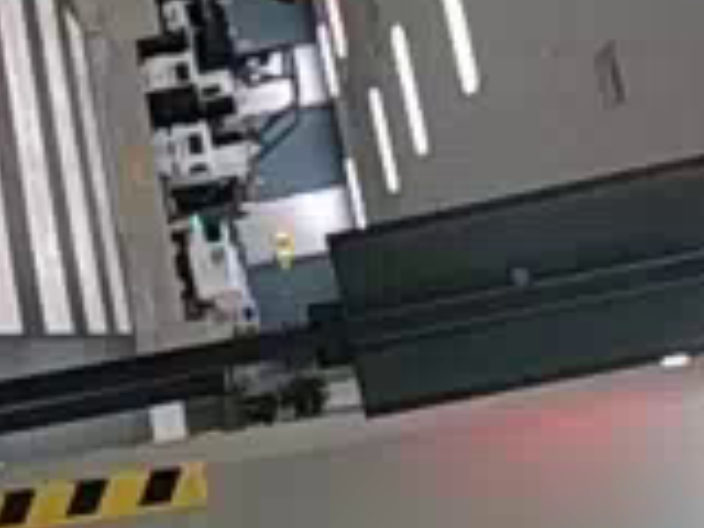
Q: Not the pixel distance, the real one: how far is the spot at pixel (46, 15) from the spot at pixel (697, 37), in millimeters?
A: 3442
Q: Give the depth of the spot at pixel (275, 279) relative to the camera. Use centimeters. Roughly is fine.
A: 696
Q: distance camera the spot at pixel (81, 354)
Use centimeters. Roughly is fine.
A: 479
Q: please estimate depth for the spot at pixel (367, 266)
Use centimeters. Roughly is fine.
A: 177
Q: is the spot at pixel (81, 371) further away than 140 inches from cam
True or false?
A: false
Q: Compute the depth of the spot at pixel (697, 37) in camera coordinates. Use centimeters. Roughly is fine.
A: 374
